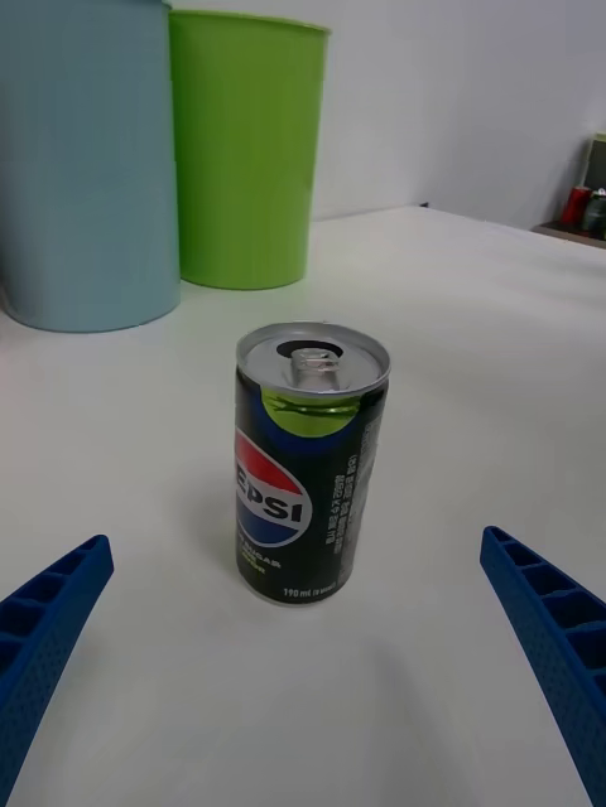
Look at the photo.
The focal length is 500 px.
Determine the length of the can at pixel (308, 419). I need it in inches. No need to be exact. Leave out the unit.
4
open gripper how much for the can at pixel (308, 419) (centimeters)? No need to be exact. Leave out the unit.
5
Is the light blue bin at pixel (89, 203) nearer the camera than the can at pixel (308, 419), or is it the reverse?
can
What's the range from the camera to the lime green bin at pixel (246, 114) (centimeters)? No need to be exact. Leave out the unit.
42
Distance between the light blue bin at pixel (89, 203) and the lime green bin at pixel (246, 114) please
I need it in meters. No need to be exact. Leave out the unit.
0.16
